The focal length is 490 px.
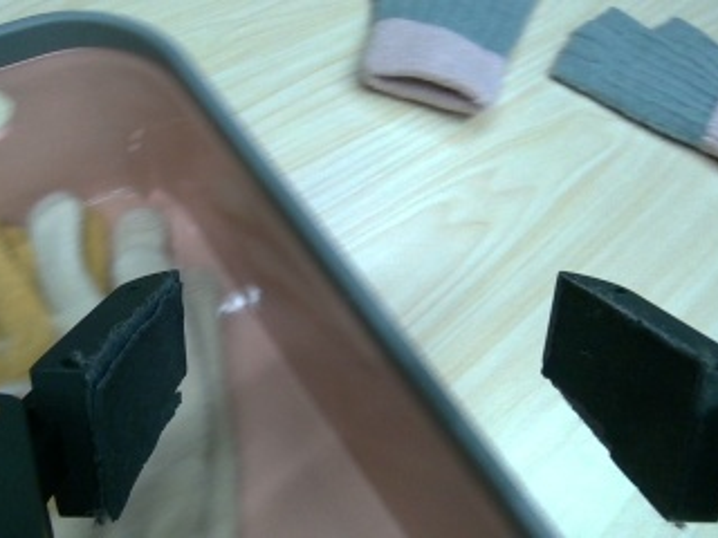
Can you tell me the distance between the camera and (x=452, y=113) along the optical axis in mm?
294

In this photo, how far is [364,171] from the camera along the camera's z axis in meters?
0.263

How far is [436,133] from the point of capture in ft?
0.934

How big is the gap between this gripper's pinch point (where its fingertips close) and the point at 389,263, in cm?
12.9

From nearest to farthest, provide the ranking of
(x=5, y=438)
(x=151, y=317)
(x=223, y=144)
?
(x=5, y=438)
(x=151, y=317)
(x=223, y=144)

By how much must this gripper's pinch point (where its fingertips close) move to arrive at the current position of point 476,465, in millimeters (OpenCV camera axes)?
(28, 41, 10)

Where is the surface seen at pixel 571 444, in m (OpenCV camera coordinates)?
(0.093, 0.078, 0.221)

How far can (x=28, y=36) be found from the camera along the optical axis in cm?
14.7

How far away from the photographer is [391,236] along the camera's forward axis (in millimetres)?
249

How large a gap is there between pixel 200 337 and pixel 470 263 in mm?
136

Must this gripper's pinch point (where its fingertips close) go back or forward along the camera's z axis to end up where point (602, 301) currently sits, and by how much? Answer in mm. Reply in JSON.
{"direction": "back", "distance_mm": 29}

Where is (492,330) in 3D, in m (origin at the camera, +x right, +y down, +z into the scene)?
(0.063, 0.029, 0.237)

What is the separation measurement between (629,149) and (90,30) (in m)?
0.301

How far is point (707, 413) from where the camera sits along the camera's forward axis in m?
0.068

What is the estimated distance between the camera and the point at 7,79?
0.503 feet

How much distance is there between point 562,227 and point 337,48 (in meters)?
0.170

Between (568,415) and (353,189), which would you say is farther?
(353,189)

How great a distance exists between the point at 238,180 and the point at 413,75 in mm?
155

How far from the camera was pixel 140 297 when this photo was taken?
80 millimetres

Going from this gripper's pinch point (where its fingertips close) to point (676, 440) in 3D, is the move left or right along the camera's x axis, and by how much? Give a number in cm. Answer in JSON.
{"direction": "right", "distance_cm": 4.4}

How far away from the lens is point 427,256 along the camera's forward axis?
0.812 ft

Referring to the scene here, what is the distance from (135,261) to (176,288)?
5.03 inches

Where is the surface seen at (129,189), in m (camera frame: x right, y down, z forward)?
(-0.108, -0.037, 0.221)

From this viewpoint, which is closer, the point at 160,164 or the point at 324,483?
the point at 324,483

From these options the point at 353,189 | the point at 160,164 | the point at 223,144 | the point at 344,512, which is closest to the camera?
the point at 223,144

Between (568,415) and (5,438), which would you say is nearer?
(5,438)

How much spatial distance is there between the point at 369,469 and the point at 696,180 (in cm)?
27.0
